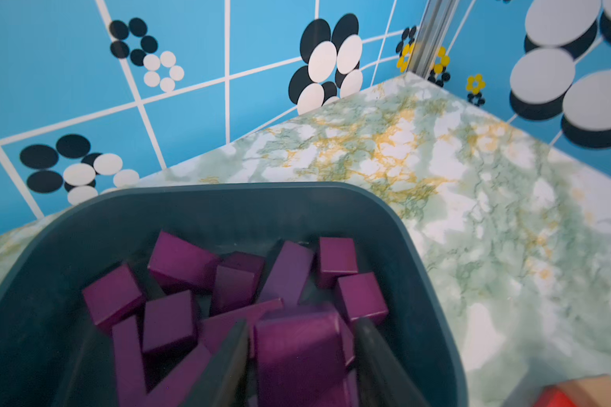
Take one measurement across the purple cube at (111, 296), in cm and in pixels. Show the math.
True span ≈ 3.1 cm
Edges: (100, 278), (125, 317)
Span in the image = √((125 - 100)² + (317 - 278)²) = 46 px
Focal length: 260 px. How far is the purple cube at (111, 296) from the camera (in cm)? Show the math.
Distance = focal length · true span / span in the image = 260 · 3.1 / 46 = 17.5 cm
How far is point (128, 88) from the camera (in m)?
0.25
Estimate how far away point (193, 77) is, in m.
0.28
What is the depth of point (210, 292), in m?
0.21
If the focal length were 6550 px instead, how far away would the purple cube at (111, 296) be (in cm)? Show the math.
Distance = focal length · true span / span in the image = 6550 · 3.1 / 46 = 441.4 cm
